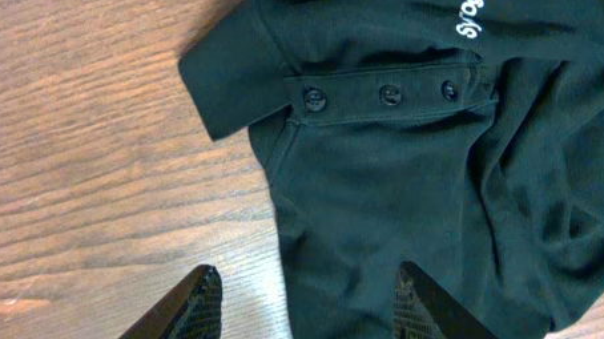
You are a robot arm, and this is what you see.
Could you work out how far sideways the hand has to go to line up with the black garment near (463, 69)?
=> right: 9.9 cm
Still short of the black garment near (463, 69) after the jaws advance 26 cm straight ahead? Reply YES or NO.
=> NO
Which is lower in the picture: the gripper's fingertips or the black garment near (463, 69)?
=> the gripper's fingertips
